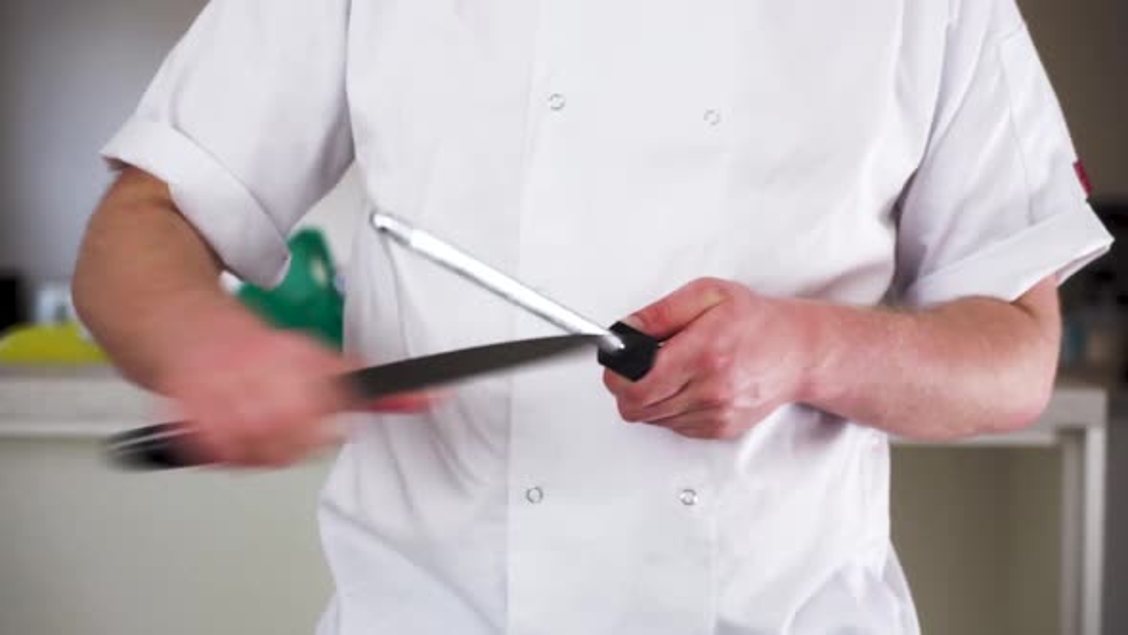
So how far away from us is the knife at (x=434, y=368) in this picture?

1518 millimeters

